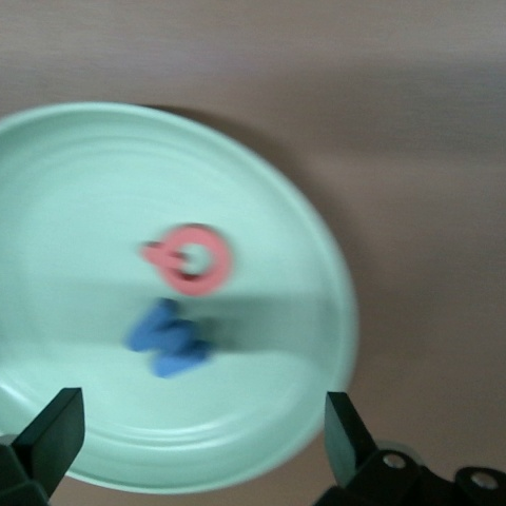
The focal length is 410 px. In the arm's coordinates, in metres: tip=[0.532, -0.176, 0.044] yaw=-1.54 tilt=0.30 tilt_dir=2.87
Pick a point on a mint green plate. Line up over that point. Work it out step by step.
Mint green plate: pixel (27, 278)
Where the gripper would land: (218, 347)
Offset right in the picture ≈ -0.095 m
Offset up in the picture ≈ 0.036 m
Picture right, in the arm's axes = (cos(yaw), sin(yaw)) = (cos(-1.54), sin(-1.54)) = (0.031, -1.000)
Picture up, in the arm's axes = (-sin(yaw), cos(yaw)) = (1.000, 0.031)
Move = offset right * picture right + offset up * picture up = -0.095 * (0.031, -1.000) + 0.036 * (1.000, 0.031) = (0.033, 0.096) m
New position = tip + move = (0.532, -0.176) + (0.033, 0.096) = (0.565, -0.080) m
Distance to move = sqrt(0.033^2 + 0.096^2) = 0.102 m
Lined up before the move (within 0.02 m)? 0.102 >= 0.02, so no
